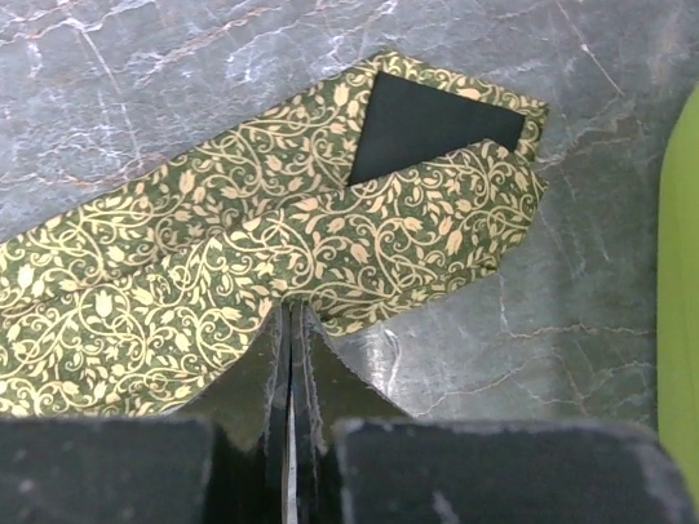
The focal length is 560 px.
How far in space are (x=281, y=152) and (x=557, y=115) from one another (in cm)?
9.2

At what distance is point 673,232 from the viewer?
0.17 m

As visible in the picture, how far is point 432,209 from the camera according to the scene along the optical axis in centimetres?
16.9

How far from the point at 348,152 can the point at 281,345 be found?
0.09 m

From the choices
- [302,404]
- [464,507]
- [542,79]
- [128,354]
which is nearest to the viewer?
[464,507]

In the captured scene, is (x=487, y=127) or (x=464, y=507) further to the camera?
(x=487, y=127)

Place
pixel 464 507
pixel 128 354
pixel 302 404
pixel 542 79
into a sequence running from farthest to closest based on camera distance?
pixel 542 79 > pixel 128 354 > pixel 302 404 > pixel 464 507

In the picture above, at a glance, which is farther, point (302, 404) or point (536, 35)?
point (536, 35)

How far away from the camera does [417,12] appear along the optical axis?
0.617 feet

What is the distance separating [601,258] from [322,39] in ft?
0.38

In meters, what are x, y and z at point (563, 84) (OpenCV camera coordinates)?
(0.071, -0.059, 0.191)

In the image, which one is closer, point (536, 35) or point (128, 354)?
point (128, 354)

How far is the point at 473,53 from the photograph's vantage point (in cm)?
18.9

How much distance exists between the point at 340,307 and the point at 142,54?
0.11 m

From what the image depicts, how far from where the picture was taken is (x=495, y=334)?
186 mm

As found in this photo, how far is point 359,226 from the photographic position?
168 mm

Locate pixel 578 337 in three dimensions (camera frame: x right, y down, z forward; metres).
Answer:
(0.074, 0.024, 0.188)

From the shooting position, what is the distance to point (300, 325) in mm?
126

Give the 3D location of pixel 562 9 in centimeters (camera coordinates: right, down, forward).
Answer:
(7.1, -8.5, 19.2)

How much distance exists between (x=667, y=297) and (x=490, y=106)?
0.08m

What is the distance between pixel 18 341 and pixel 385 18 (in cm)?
15.9

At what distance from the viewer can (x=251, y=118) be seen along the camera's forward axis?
0.18 m

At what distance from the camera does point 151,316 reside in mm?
167
